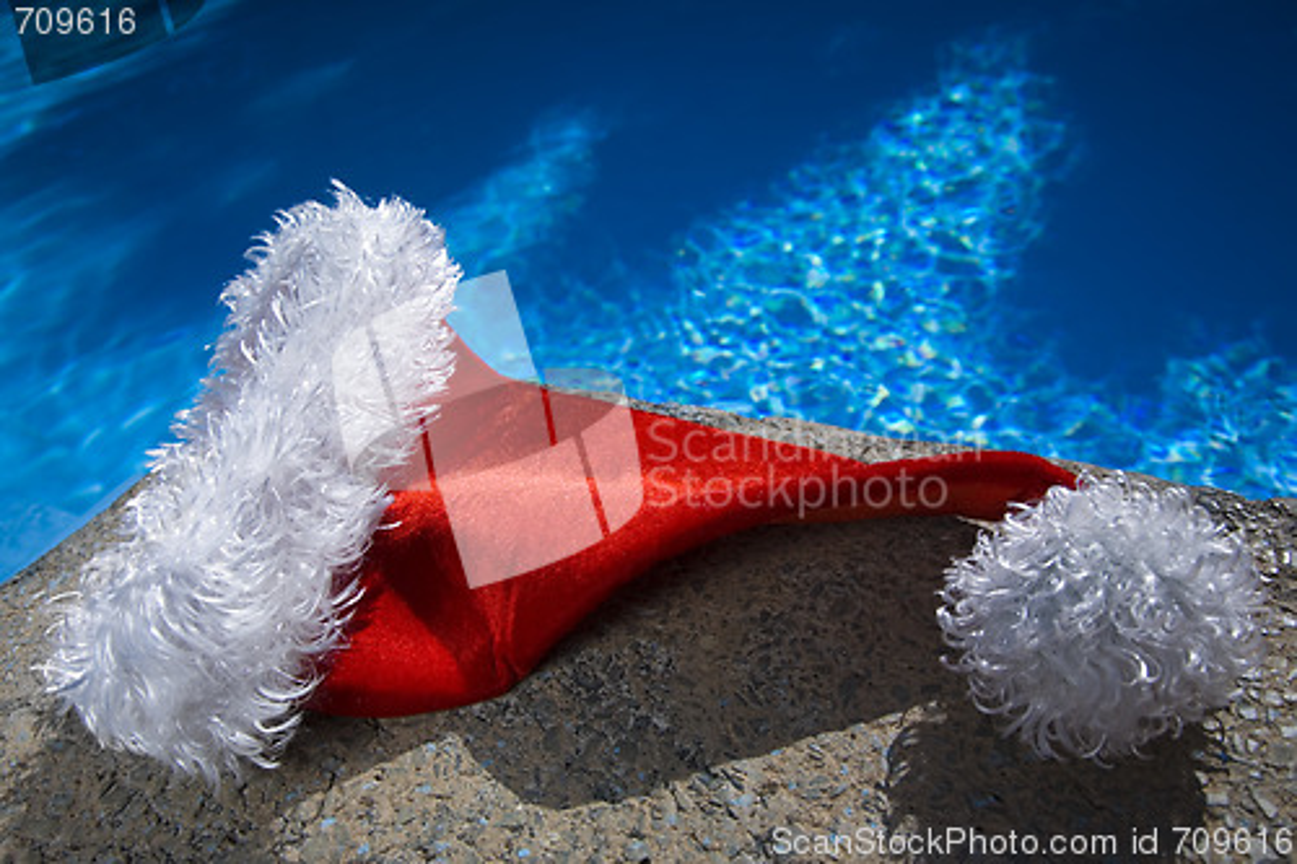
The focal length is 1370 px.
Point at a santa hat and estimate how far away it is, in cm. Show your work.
Pixel: (543, 520)
Edges: (138, 499), (1259, 592)
Apparent size = √((1259 − 138)² + (592 − 499)²) = 1125 px
Actual size ≈ 38.0 cm
Depth = focal length × actual size / apparent size = 1370 × 38.0 / 1125 = 46.3 cm
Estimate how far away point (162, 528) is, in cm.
43.2
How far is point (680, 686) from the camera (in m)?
0.470
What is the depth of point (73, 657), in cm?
42.4
